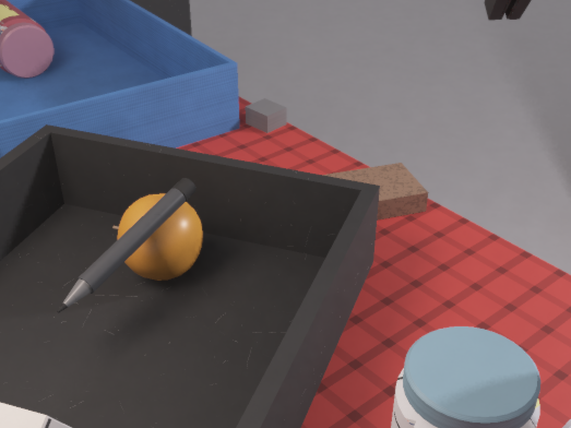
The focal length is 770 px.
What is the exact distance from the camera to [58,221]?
0.695m

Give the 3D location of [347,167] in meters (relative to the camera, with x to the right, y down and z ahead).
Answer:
(0.063, -0.047, 0.784)

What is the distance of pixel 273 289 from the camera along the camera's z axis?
61.3 cm

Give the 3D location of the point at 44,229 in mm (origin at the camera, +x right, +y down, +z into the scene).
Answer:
(-209, 14, 683)

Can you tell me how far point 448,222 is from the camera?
70.1cm

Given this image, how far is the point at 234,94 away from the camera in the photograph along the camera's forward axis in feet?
2.724

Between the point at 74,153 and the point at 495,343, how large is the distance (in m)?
0.423

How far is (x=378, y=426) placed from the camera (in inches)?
19.59

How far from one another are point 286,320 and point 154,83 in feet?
1.007

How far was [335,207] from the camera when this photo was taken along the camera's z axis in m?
0.619

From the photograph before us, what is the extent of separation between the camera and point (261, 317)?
585mm

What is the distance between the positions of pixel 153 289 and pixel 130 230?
0.242 feet

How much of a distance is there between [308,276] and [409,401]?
0.824 feet

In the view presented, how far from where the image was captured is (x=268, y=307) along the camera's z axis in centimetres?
59.5
